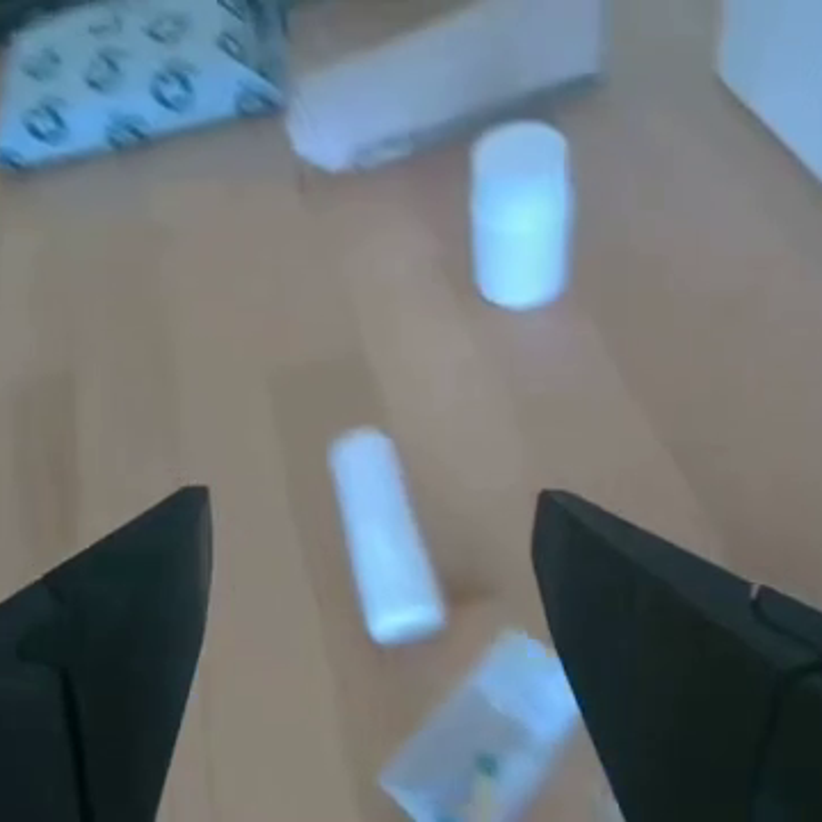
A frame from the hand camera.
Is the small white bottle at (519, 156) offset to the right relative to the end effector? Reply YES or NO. YES.
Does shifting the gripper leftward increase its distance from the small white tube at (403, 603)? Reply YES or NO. YES.
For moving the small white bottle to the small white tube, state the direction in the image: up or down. Down.
